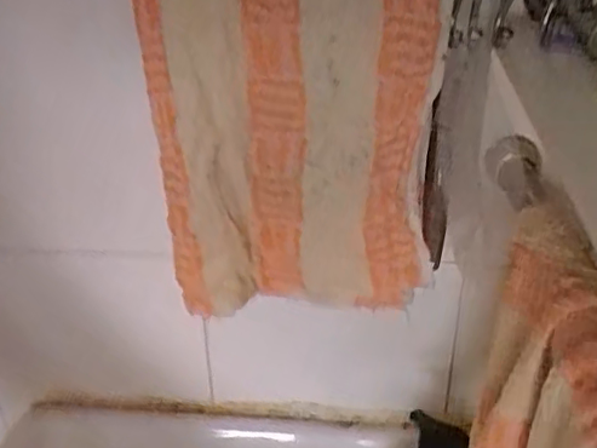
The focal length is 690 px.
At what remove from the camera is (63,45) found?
407mm

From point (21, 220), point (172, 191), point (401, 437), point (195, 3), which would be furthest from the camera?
point (401, 437)

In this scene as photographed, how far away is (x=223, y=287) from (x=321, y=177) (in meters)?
0.09

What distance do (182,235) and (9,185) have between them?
0.18 metres

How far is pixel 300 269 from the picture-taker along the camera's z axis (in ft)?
1.42

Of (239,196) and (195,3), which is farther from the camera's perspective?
(239,196)

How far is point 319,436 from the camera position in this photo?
594 millimetres

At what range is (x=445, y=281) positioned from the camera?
1.417 ft

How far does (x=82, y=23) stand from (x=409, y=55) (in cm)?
18.2

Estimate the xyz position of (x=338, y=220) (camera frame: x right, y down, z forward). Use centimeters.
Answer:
(2.3, -0.2, 40.2)

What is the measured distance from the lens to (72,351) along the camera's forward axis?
0.59 m

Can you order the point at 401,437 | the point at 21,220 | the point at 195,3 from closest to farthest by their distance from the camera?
the point at 195,3 → the point at 21,220 → the point at 401,437

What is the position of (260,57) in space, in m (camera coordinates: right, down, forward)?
(-0.020, -0.087, 0.360)

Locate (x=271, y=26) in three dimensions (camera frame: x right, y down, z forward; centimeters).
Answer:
(-1.4, -10.0, 34.9)

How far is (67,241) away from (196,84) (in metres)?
0.22

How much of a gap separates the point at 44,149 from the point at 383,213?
0.797 ft

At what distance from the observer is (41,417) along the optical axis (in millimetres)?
612

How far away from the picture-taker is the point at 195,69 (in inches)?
14.38

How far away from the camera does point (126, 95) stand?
41.2 centimetres

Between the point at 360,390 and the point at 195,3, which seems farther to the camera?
the point at 360,390

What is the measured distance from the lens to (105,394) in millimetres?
612

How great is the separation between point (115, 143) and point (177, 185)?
0.09 meters

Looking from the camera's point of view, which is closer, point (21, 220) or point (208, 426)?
point (21, 220)
